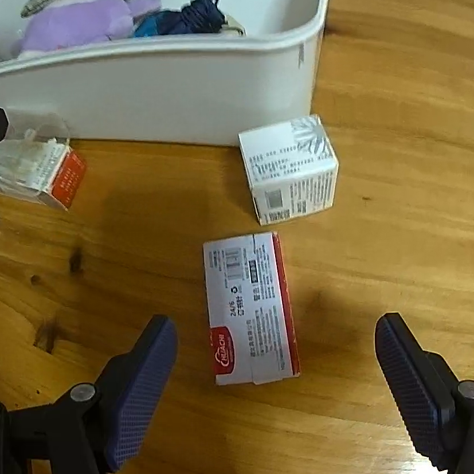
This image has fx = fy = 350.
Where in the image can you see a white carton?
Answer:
[288, 169]
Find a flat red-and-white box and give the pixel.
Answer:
[249, 310]
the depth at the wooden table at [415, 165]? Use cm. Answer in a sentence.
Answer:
The camera is 18.4 cm from the wooden table at [415, 165].
